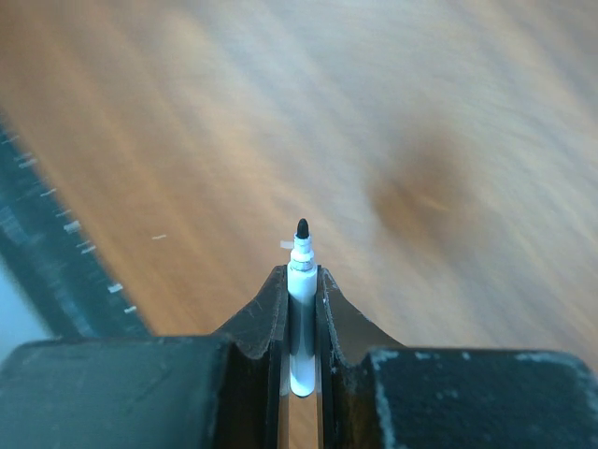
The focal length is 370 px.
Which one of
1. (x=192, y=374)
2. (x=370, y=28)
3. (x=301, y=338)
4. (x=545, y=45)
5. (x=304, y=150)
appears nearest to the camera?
(x=192, y=374)

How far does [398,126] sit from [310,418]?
8.83 inches

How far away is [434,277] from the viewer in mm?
225

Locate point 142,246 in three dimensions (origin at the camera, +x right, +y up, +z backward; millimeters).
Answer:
(-134, -13, -300)

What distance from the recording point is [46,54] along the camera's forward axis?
285mm

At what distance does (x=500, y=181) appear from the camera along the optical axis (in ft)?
0.653

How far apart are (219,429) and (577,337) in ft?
0.782

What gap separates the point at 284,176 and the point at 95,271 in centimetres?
20.3

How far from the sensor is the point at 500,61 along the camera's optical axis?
18.5 centimetres

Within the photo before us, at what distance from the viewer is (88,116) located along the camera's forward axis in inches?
11.26

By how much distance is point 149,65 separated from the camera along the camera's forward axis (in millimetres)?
255

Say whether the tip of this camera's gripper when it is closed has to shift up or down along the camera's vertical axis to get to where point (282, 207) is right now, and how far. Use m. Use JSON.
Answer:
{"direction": "up", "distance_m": 0.033}

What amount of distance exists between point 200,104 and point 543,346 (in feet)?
0.865

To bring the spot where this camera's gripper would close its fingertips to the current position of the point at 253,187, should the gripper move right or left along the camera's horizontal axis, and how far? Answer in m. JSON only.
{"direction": "left", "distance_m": 0.035}

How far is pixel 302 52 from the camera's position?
0.716ft

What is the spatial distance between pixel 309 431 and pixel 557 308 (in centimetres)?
19.9

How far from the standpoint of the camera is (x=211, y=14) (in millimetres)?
231

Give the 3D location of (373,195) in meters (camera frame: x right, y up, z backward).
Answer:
(0.041, 0.022, -0.225)

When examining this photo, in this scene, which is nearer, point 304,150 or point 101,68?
point 304,150

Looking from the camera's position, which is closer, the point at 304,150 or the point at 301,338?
the point at 301,338

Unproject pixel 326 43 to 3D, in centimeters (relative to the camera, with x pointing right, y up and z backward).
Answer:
(1.2, 10.8, -21.2)

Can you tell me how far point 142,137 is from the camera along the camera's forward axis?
27.3cm

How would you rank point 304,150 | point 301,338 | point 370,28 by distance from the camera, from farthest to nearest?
point 304,150
point 370,28
point 301,338

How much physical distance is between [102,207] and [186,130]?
0.110m

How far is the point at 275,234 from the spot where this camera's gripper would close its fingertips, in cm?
10.9

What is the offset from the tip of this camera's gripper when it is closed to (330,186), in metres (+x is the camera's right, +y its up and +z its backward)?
(0.016, 0.045, -0.084)
